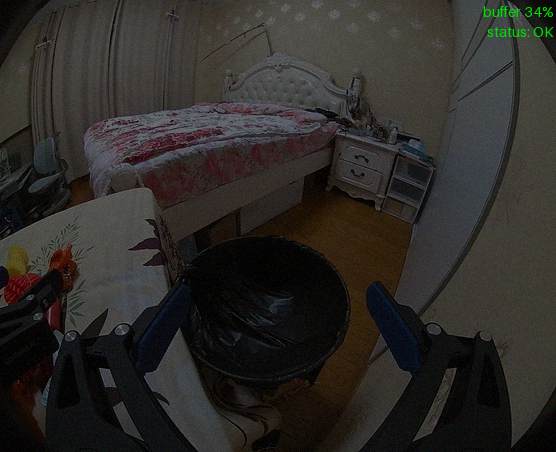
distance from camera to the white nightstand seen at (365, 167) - 1.59 m
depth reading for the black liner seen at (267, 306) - 0.40 m
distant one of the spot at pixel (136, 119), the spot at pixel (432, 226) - The spot at pixel (136, 119)
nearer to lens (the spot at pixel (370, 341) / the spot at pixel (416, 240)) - The spot at pixel (370, 341)
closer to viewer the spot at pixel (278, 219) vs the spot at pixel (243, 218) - The spot at pixel (243, 218)
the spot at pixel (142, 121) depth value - 1.47 m
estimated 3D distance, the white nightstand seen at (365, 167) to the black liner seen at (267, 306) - 1.53 m
